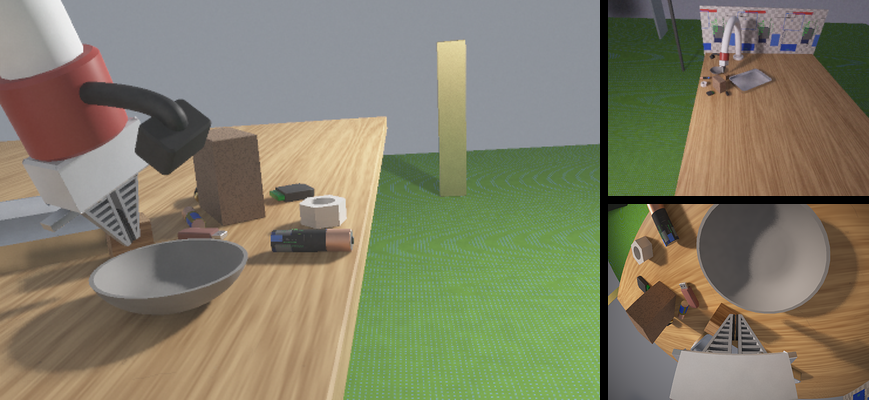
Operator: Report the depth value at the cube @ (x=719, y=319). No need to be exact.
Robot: approx. 6 inches
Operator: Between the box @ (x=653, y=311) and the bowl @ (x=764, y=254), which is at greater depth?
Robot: the box
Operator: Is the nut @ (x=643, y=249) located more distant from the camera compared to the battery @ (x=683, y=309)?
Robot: no
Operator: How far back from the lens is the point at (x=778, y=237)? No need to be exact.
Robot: approx. 3 inches
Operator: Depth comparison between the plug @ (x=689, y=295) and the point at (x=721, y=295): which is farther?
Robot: the plug @ (x=689, y=295)
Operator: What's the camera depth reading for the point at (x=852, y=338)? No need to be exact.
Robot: approx. 5 inches
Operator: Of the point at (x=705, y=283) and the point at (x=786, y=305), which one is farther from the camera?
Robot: the point at (x=705, y=283)
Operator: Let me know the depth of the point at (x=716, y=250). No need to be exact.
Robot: approx. 4 inches
